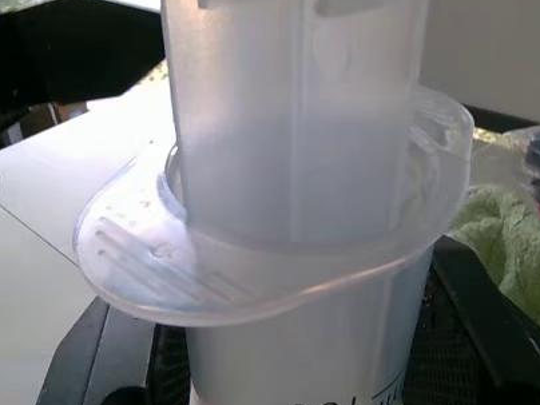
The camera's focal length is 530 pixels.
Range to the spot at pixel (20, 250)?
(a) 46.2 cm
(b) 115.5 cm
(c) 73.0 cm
a

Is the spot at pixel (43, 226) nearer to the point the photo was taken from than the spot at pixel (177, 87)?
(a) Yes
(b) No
b

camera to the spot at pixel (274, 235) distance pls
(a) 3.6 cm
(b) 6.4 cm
b

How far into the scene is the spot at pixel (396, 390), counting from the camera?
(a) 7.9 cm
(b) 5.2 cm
a

